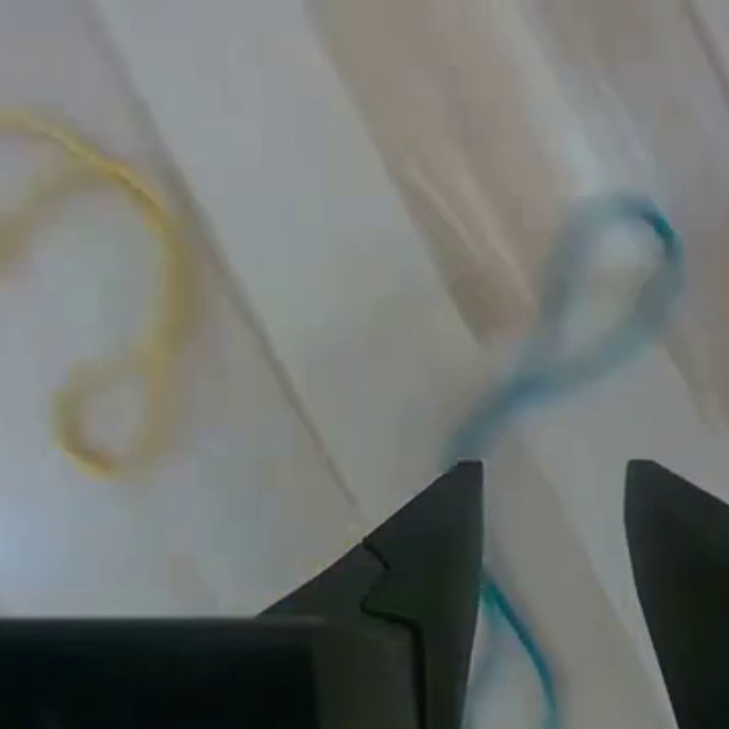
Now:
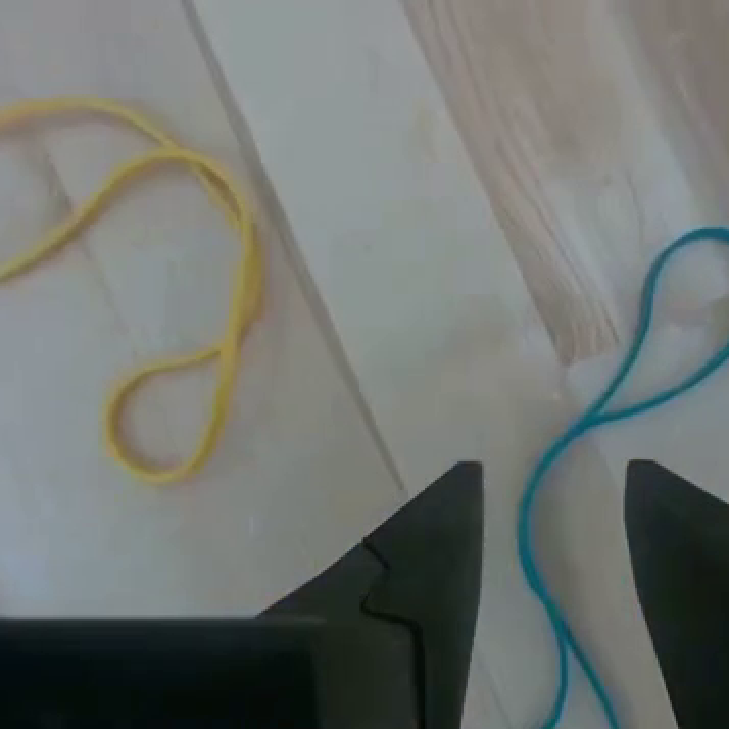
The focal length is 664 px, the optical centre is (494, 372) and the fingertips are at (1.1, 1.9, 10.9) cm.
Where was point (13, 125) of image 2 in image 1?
out of view
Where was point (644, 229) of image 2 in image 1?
[550, 198]
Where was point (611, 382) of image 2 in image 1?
[526, 351]
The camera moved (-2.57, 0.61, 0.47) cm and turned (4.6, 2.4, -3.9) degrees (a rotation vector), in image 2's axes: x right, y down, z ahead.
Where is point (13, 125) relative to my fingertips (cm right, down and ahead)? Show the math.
In image 1: out of view, so can't triangulate
Estimated depth ≈ 15.0 cm
Right of the camera ≈ -11.0 cm
Down from the camera ≈ -5.7 cm
From the fingertips = (right, down, depth) - fingertips = (-11.0, -5.7, 15.0) - (1.1, 1.9, 10.9) = (-12.1, -7.6, 4.1) cm
Between the fingers? no
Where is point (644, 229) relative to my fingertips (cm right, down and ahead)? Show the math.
In image 1: (550, 198)
Lens distortion: small
Corrected for the turn = (550, 198) rotated by (-4.6, -2.4, 3.9) degrees = (531, 257)
Disparity in x = 531 - 644 = -113 px
Pixels from centre = 531 - 494 = 37 px
Depth = (focal length × move right - pixels from centre × move ahead) / disparity = (664 × (-2.57) - 37 × 0.47) / (-113) = (-1706.48 - 17.39) / (-113) = -1723.87 / (-113) = 15.3 cm
Right of the camera = (x - centre x) × depth / focal length = (644 - 494) × 15.3 / 664 = 3.5 cm
Down from the camera = (y - centre y) × depth / focal length = (229 - 372) × 15.3 / 664 = -3.3 cm
From the fingertips = (right, down, depth) - fingertips = (3.5, -3.3, 15.3) - (1.1, 1.9, 10.9) = (2.4, -5.2, 4.4) cm
Between the fingers? no
